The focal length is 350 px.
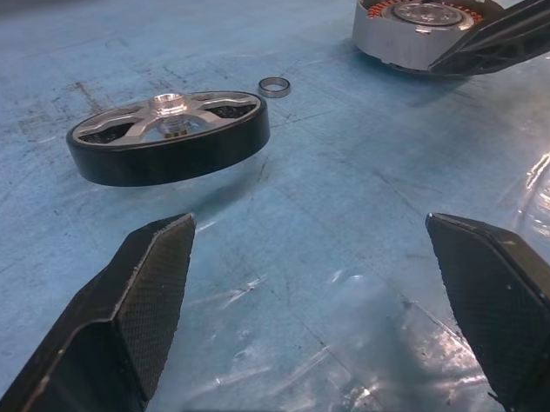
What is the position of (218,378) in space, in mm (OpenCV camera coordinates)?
(-16, 50, 99)

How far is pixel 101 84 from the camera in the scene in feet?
0.730

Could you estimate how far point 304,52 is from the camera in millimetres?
255

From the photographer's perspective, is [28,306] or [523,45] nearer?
[28,306]

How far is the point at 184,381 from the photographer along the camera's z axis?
98 mm

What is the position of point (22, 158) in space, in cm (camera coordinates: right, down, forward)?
(-12.6, -2.4, 16.9)

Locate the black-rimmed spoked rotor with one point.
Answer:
(168, 134)

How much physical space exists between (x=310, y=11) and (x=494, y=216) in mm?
263

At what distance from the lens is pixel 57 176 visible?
0.160 meters

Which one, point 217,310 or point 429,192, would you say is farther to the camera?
point 429,192

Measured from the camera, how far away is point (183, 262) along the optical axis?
0.313 ft

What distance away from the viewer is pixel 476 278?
0.078 metres

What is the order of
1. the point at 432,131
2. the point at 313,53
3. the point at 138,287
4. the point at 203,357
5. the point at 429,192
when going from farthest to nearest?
the point at 313,53
the point at 432,131
the point at 429,192
the point at 203,357
the point at 138,287

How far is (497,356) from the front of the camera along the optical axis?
7.1 centimetres

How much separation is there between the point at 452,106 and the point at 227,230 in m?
0.158

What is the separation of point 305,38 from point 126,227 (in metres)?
0.215

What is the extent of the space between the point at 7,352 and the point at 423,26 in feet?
0.824

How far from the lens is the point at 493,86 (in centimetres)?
22.1
